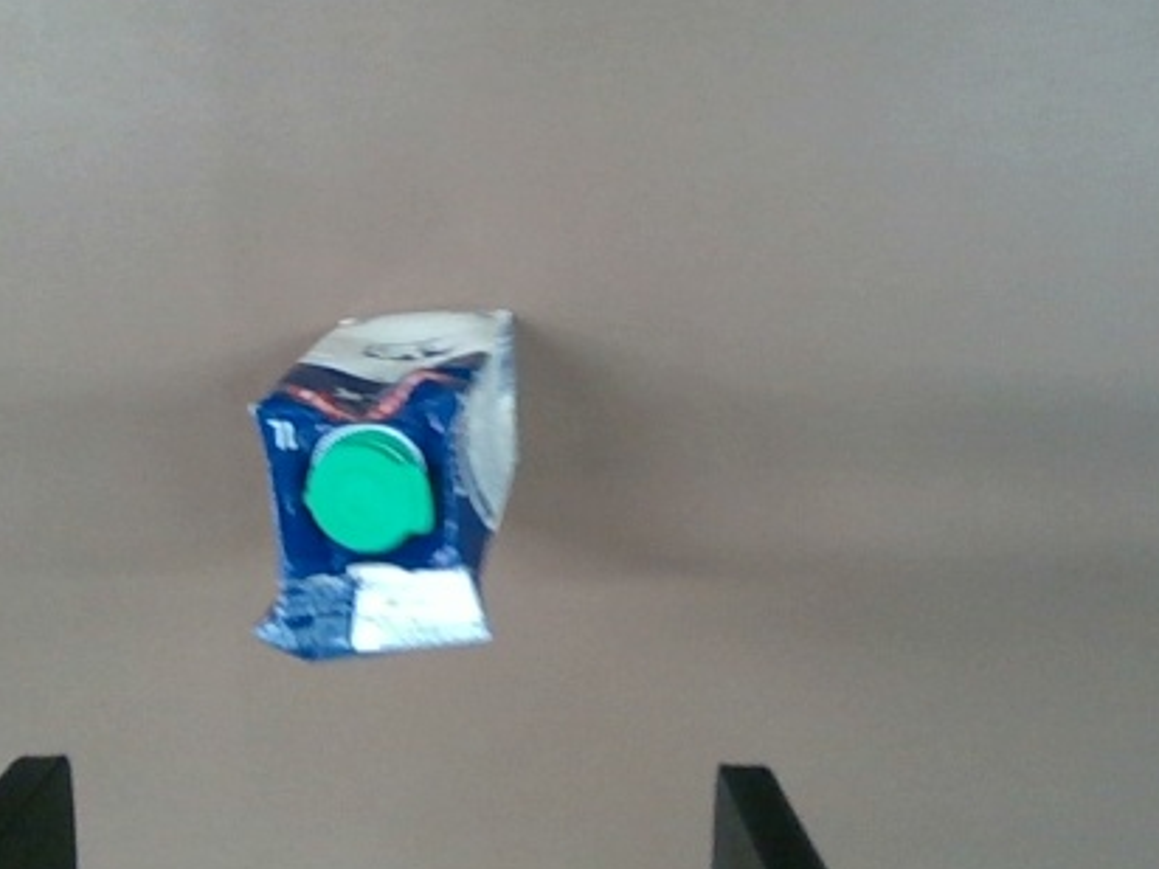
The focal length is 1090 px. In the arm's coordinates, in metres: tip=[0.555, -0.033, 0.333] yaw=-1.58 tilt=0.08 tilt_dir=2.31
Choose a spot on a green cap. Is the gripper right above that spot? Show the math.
Green cap: at (367, 496)
Where the gripper would land: (465, 515)
Offset right in the image ≈ -0.026 m
Offset up in the image ≈ 0.009 m
Image right, in the arm's axes = (cos(yaw), sin(yaw)) = (cos(-1.58), sin(-1.58)) = (-0.009, -1.000)
Image up, in the arm's axes = (-sin(yaw), cos(yaw)) = (1.000, -0.009)
Move = offset right * image right + offset up * image up = -0.026 * (-0.009, -1.000) + 0.009 * (1.000, -0.009) = (0.009, 0.026) m
Target = tip + move = (0.555, -0.033) + (0.009, 0.026) = (0.564, -0.007) m
Distance to move = sqrt(0.009^2 + 0.026^2) = 0.028 m
Lined up (within 0.02 m)? 0.028 >= 0.02, so no
